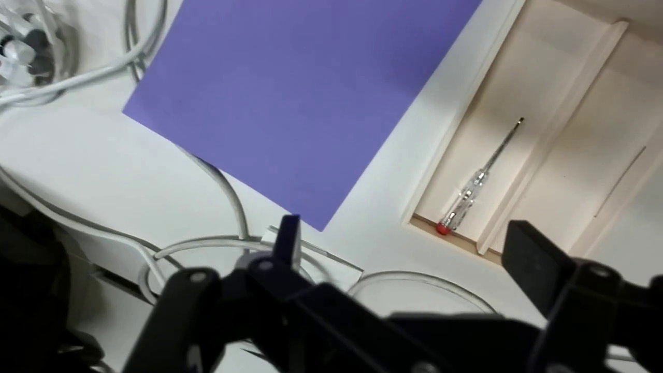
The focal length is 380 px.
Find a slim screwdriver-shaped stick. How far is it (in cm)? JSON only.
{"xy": [476, 183], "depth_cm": 40.4}
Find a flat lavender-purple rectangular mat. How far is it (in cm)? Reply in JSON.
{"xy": [305, 98], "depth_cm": 40.8}
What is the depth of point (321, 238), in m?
0.452
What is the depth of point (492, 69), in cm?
37.1
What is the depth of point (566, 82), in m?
0.363
